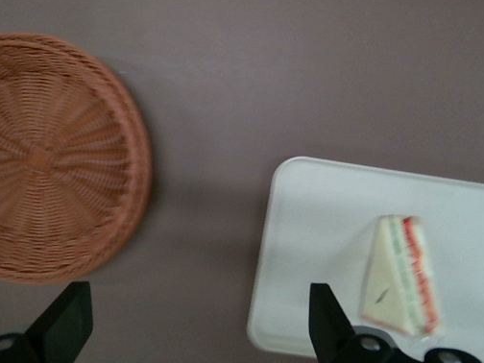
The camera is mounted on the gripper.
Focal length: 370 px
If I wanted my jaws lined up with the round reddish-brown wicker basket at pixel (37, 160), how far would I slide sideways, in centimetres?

23.0 left

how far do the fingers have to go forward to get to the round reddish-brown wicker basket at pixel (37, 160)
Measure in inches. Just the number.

12.3

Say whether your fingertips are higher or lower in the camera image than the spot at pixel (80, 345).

higher

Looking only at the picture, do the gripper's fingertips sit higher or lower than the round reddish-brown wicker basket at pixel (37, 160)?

lower

